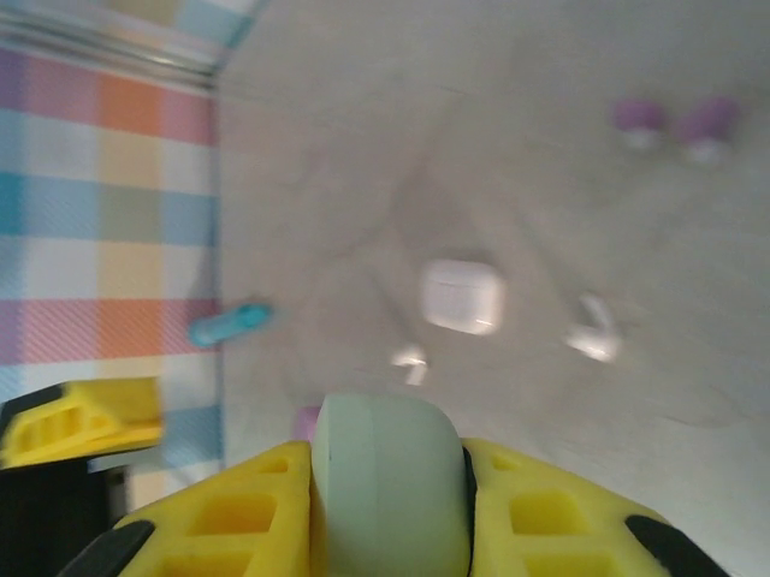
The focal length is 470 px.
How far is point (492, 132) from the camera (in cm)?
29.9
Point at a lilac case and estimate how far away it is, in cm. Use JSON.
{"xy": [304, 421], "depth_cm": 45.7}
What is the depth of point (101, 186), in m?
0.705
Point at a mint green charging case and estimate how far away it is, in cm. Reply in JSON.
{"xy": [388, 499], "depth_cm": 7.0}
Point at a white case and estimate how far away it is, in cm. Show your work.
Pixel: (460, 295)
Endpoints: (457, 330), (466, 261)
Size in the image = √((466 - 457)² + (330 - 261)²) = 70 px
Actual size ≈ 4.4 cm
Distance from the camera = focal length · actual size / size in the image = 470 · 4.4 / 70 = 29.5 cm
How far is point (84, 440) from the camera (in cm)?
16.6
